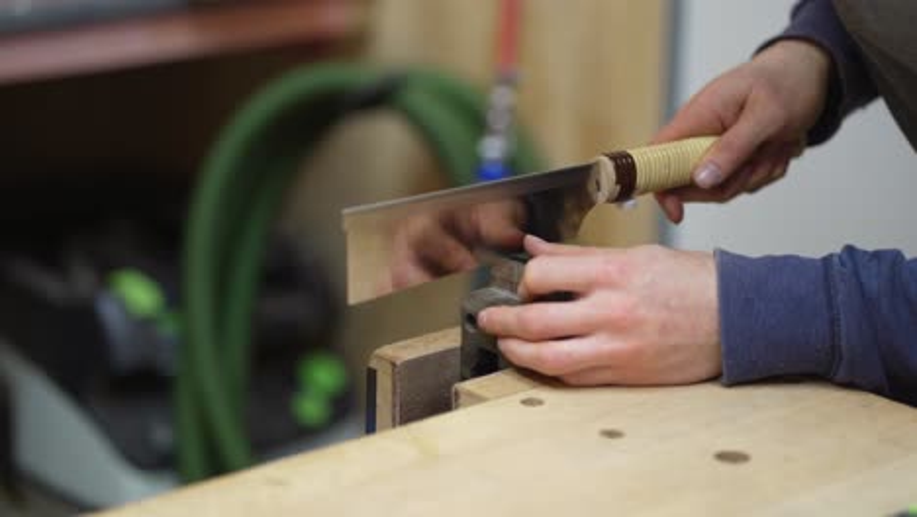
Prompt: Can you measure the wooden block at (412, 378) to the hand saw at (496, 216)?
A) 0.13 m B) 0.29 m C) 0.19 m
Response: A

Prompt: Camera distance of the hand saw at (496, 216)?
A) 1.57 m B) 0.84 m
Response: A

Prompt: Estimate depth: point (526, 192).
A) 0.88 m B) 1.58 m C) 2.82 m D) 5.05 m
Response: B

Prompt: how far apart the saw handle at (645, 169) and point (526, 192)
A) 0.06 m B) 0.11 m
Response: B

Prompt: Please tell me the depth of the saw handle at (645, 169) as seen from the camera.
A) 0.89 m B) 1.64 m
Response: B

